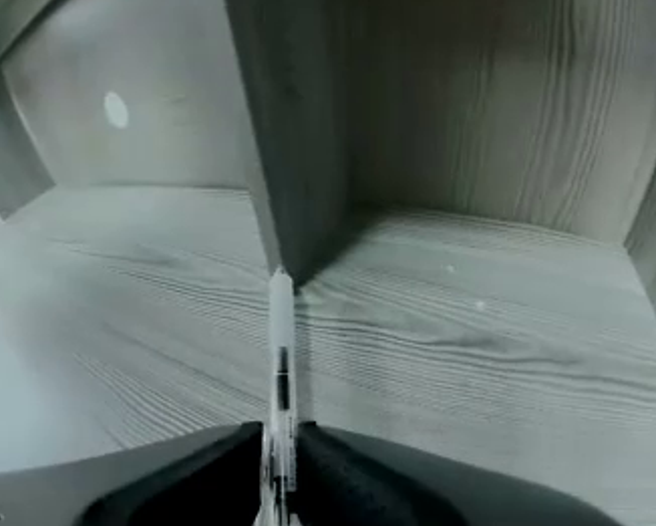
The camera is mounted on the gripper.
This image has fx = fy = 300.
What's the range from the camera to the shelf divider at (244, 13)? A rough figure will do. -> Approx. 10 cm
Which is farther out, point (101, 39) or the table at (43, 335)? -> Point (101, 39)
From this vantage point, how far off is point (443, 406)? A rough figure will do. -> Approx. 13 cm
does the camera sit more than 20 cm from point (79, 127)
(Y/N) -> Y
